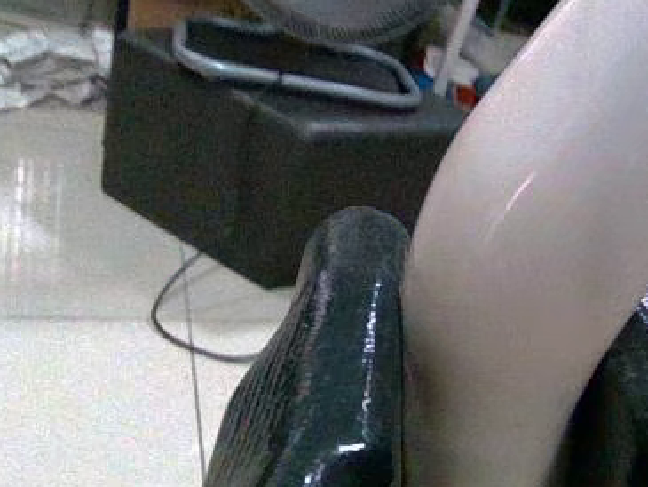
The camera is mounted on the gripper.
Depth reading at the black box at <277, 166>?
about 40 inches

Let me know the depth of the surface at <126, 93>.
about 44 inches

how about the surface at <47, 336>, is it farther than 20 inches from the camera
yes

Is the surface at <98, 313> more remote from the camera than the surface at <71, 84>?
no

How distant is the surface at <126, 93> from the black box at <277, 166>?
about 11 inches

